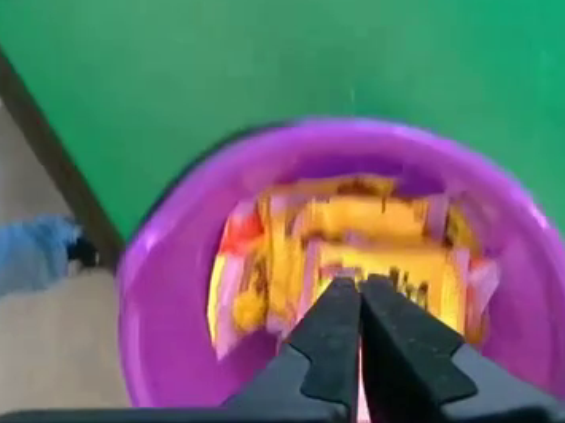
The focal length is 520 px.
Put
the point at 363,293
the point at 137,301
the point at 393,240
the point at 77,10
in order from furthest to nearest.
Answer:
1. the point at 77,10
2. the point at 393,240
3. the point at 137,301
4. the point at 363,293

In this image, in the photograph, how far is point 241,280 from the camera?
9.93 inches

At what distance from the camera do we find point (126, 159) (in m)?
0.33

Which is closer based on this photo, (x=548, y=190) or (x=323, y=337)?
(x=323, y=337)

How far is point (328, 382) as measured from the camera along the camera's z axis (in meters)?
0.06

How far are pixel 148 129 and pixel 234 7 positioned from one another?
89 millimetres

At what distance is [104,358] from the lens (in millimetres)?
1297

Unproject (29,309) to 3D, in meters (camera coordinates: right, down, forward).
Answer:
(-0.621, 0.241, 1.304)

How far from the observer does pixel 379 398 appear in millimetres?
82

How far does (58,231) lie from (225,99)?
96.4 centimetres

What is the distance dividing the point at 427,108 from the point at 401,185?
0.07m

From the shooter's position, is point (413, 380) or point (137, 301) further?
point (137, 301)

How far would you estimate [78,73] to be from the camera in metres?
0.32

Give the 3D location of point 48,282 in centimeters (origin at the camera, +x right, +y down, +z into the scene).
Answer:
(-47.7, 14.5, 108.3)

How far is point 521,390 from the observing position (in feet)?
0.20

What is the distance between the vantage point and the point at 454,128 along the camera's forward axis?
0.938 ft

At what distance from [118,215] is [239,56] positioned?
0.13 meters

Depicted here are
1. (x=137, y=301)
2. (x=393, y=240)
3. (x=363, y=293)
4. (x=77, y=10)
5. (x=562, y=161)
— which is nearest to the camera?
(x=363, y=293)

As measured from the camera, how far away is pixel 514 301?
20.3 cm

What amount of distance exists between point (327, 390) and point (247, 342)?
0.21m

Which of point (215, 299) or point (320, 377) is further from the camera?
point (215, 299)

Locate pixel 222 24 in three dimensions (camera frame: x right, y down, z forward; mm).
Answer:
(-34, -108, 299)

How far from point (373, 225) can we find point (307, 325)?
0.16 m
